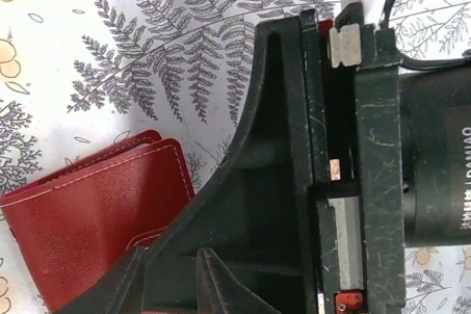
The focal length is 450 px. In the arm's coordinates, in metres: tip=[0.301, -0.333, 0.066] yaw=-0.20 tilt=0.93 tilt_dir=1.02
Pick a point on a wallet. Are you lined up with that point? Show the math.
Wallet: at (87, 215)
Going straight down, the gripper lands at: (151, 248)
Offset right in the picture ≈ -0.018 m
Offset up in the picture ≈ 0.011 m
Picture right, in the arm's axes = (cos(yaw), sin(yaw)) = (cos(-0.20), sin(-0.20)) = (0.980, -0.199)
Picture up, in the arm's axes = (-sin(yaw), cos(yaw)) = (0.199, 0.980)
Move = offset right × picture right + offset up × picture up = -0.018 × (0.980, -0.199) + 0.011 × (0.199, 0.980) = (-0.015, 0.014) m
New position = tip + move = (0.301, -0.333) + (-0.015, 0.014) = (0.286, -0.319) m
Length of the move = √((-0.015)² + 0.014²) = 0.021 m
Lined up (within 0.02 m)? 0.021 ≥ 0.02, so no
